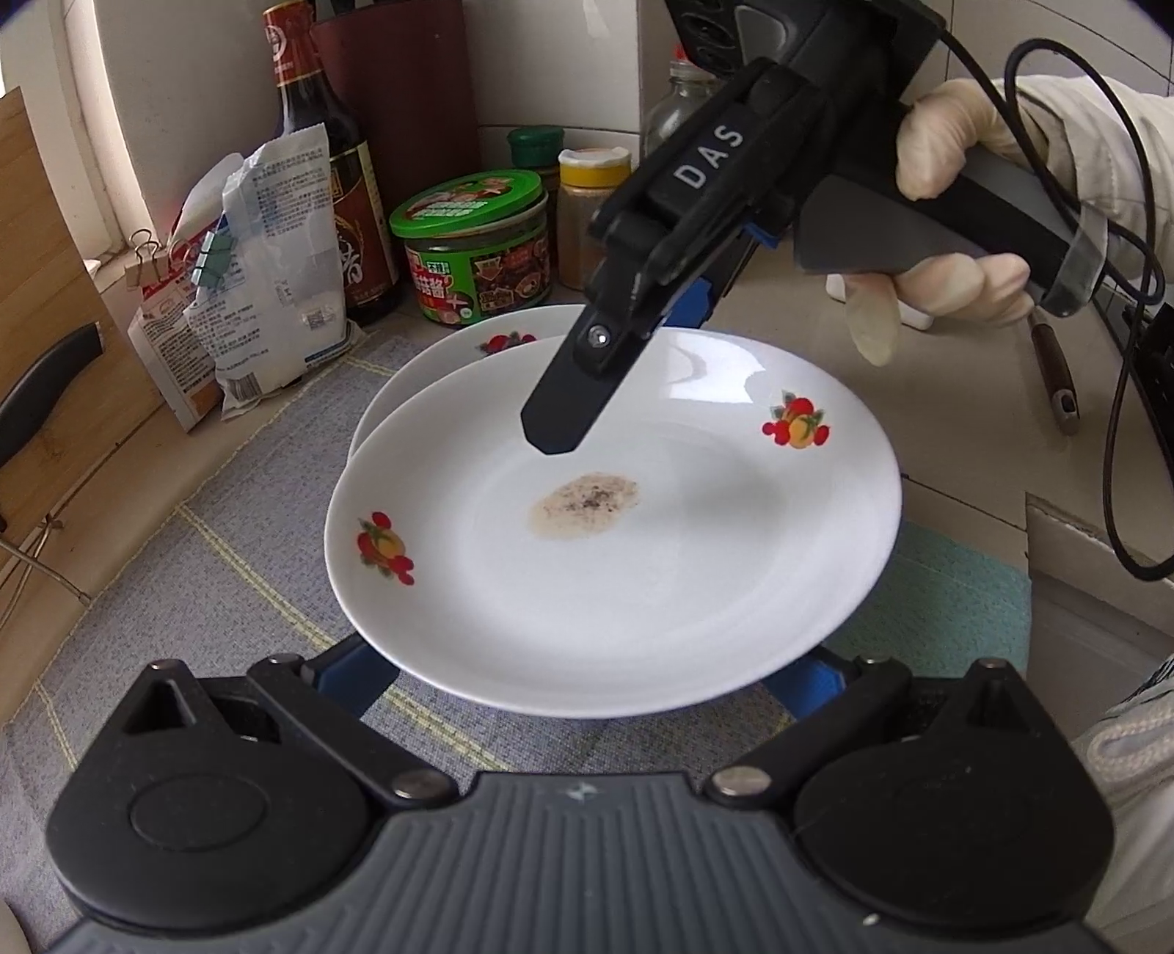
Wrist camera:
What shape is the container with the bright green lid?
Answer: It is a short, wide cylinder.
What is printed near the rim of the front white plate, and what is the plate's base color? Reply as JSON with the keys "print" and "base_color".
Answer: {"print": "fruit", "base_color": "white"}
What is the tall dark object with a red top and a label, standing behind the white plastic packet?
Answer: A glass bottle
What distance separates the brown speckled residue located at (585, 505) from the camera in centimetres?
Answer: 18.1 cm
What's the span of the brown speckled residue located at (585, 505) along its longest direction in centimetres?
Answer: 3.8 cm
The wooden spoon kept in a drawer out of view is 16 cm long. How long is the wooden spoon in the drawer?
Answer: 16 cm
